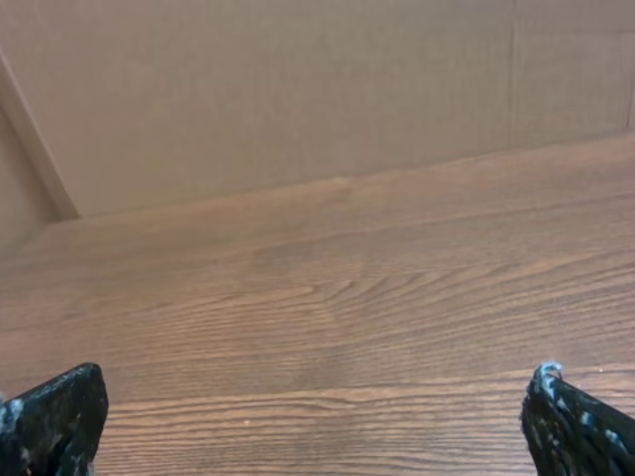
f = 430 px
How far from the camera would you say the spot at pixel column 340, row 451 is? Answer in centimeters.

26.0 cm.

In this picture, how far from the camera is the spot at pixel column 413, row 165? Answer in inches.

23.6 in.

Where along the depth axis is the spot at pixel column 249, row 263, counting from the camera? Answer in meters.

0.469 m.

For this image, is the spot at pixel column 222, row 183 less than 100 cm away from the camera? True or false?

True.

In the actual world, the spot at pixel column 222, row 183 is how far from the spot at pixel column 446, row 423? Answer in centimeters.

48.9 cm.

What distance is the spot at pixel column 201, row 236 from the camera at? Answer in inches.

21.9 in.

